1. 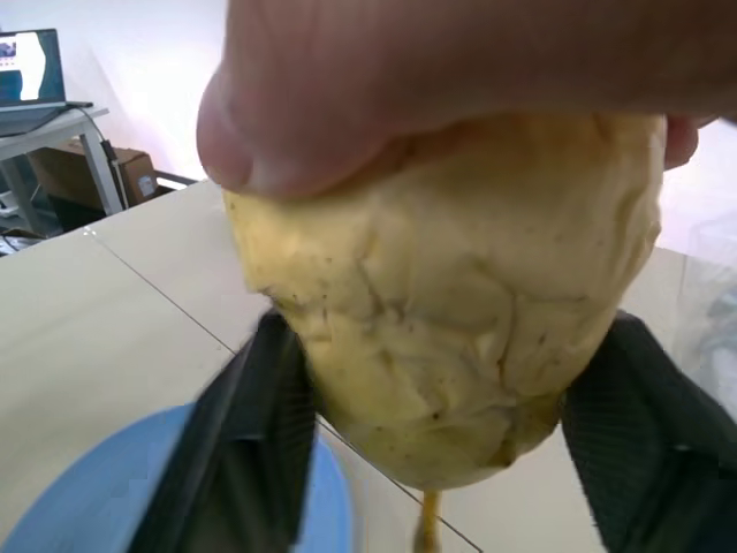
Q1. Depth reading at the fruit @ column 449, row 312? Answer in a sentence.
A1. From the viewpoint of this photo, the fruit @ column 449, row 312 is 2.2 in away.

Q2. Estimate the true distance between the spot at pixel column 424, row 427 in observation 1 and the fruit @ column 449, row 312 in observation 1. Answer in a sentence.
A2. The 3D distance between the spot at pixel column 424, row 427 in observation 1 and the fruit @ column 449, row 312 in observation 1 comes to 0.8 in.

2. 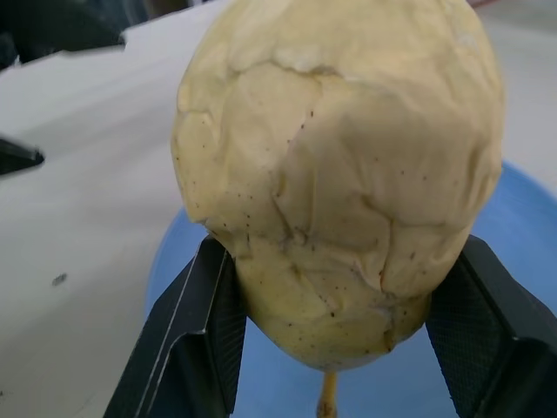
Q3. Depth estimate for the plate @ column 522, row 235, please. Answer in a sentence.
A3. The camera is separated from the plate @ column 522, row 235 by 6.7 in.

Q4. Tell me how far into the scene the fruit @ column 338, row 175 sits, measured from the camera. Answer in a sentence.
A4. The camera sees the fruit @ column 338, row 175 at a depth of 2.1 in.

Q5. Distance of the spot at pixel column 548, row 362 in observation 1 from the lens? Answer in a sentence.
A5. From the look of it, the spot at pixel column 548, row 362 in observation 1 is 2.5 in from the camera.

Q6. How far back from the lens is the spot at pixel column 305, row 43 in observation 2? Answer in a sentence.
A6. The spot at pixel column 305, row 43 in observation 2 sits 2.2 in from the camera.

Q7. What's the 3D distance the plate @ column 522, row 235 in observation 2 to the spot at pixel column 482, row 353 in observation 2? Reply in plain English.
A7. Straight-line distance, the plate @ column 522, row 235 in observation 2 to the spot at pixel column 482, row 353 in observation 2: 5.6 in.

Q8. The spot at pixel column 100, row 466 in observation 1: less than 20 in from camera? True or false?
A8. true

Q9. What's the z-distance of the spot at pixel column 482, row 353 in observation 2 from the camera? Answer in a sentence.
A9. The depth of the spot at pixel column 482, row 353 in observation 2 is 2.4 in.

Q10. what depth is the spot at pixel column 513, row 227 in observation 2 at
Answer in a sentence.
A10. The camera sees the spot at pixel column 513, row 227 in observation 2 at a depth of 6.9 in.

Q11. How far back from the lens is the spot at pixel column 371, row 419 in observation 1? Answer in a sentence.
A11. The range from the camera to the spot at pixel column 371, row 419 in observation 1 is 2.8 in.

